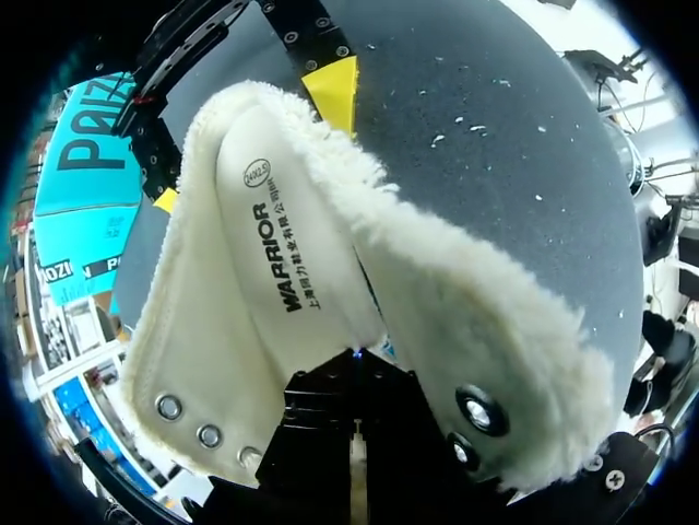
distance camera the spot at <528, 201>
The distance from the camera to the spot at <528, 201> is 8.2 centimetres.
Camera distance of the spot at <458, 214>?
The distance from the camera to the spot at <458, 214> is 9.3 centimetres.
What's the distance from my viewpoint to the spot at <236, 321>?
The photo places the spot at <236, 321> at a depth of 9.5 centimetres.
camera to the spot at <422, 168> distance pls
In camera coordinates, the spot at <422, 168> has a depth of 9.4 centimetres.
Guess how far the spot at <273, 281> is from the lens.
Measured from the camera, the spot at <273, 281> is 10.0 centimetres away.
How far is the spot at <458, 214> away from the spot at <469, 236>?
The 3D distance between the spot at <458, 214> and the spot at <469, 236> comes to 1.1 centimetres.
